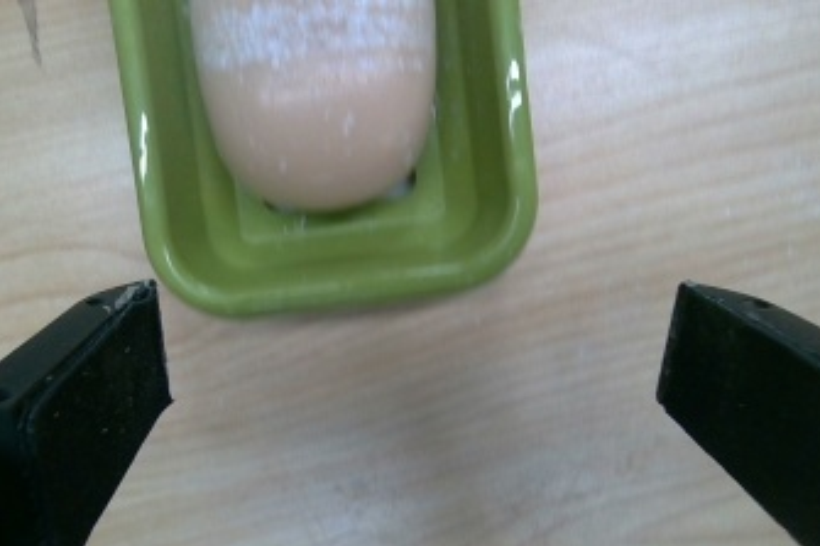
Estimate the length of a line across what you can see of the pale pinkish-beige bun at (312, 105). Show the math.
Physical size ≈ 5.5 cm
Edges: (204, 105), (432, 105)
Size in the image = 432 − 204 = 228 px
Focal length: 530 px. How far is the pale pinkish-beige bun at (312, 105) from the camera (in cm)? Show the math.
Depth = focal length × physical size ÷ size in the image = 530 × 5.5 ÷ 228 = 12.8 cm
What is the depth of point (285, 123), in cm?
12.2
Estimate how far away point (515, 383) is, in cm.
16.2
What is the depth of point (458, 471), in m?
0.165
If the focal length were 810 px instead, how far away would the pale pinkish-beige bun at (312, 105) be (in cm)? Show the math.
Depth = focal length × physical size ÷ size in the image = 810 × 5.5 ÷ 228 = 19.5 cm
